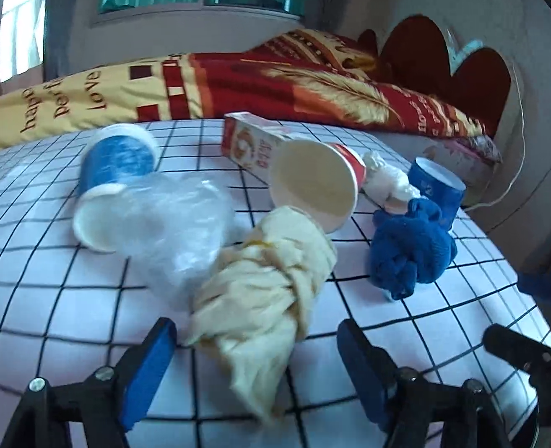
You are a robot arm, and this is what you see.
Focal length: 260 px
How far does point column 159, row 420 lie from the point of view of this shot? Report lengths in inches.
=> 3.1 in
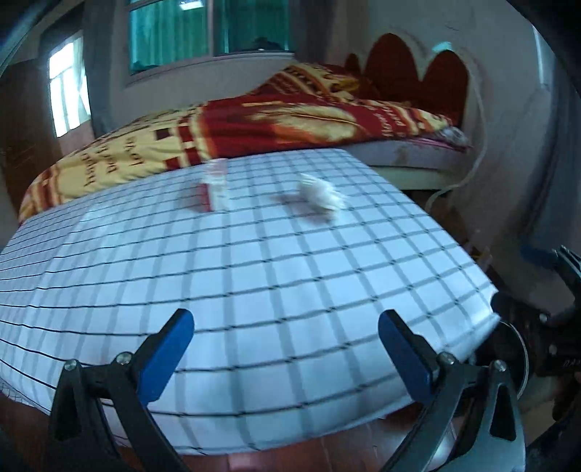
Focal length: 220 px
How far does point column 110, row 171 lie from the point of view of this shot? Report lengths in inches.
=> 18.0 in
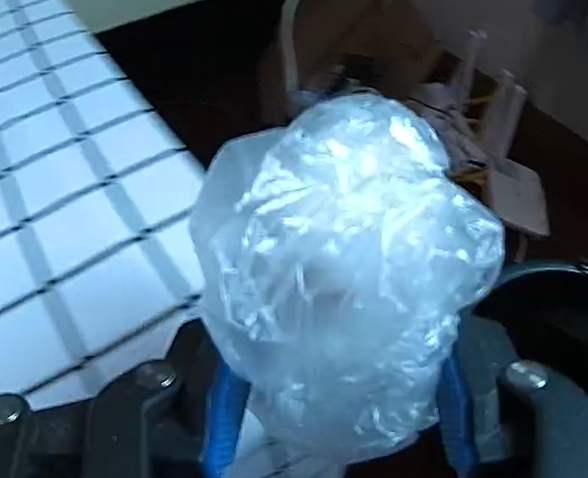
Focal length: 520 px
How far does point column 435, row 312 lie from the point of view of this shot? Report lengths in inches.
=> 3.3 in
